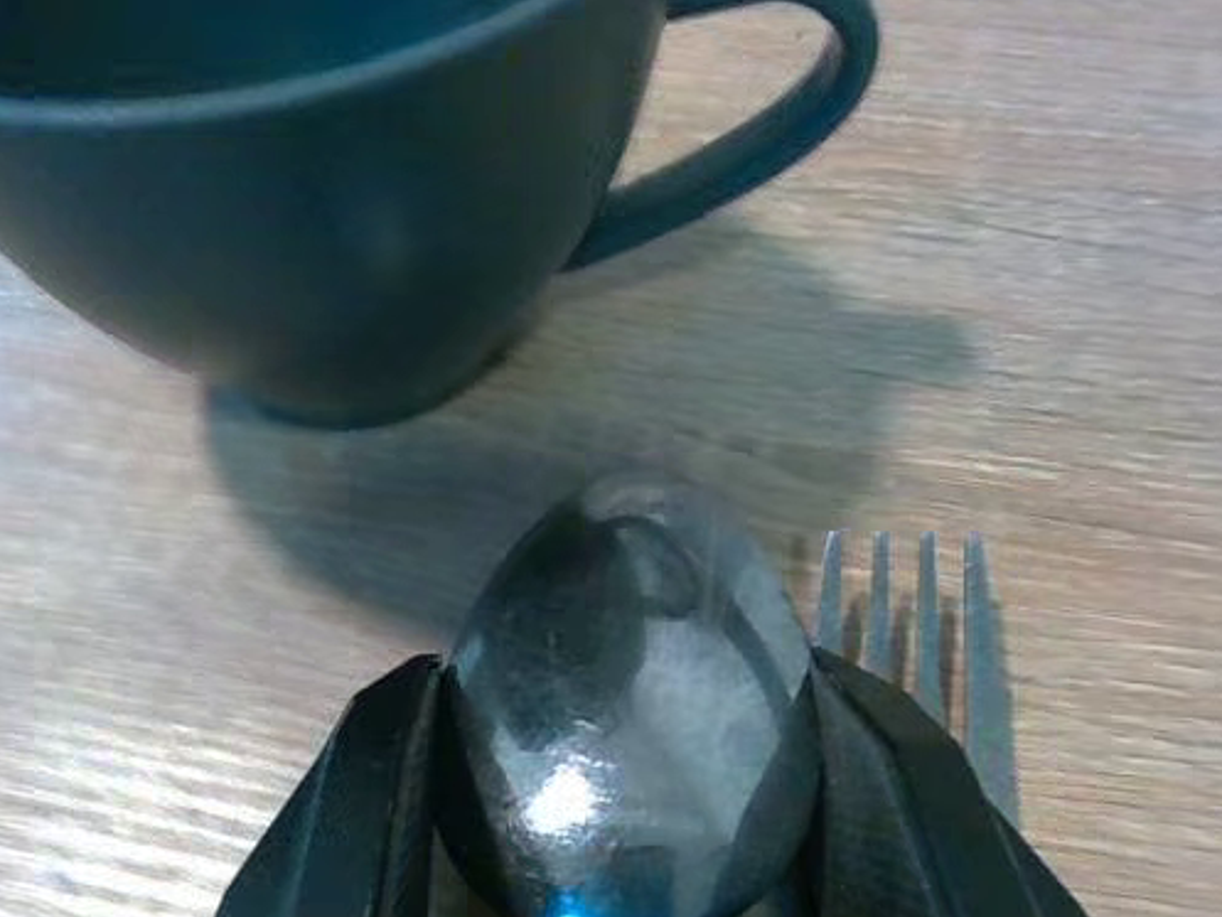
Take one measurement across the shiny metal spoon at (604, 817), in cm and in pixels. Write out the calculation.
Physical span ≈ 3.3 cm
Opposite edges: (441, 817), (805, 817)
Apparent span = 805 − 441 = 364 px
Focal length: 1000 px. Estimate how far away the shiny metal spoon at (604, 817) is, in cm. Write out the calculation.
Distance = focal length × physical span ÷ apparent span = 1000 × 3.3 ÷ 364 = 9.1 cm
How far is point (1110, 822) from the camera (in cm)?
10.4
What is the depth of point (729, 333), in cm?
14.3
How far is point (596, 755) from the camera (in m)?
0.09
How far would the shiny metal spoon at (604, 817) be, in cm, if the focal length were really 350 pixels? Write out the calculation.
Distance = focal length × physical span ÷ apparent span = 350 × 3.3 ÷ 364 = 3.2 cm
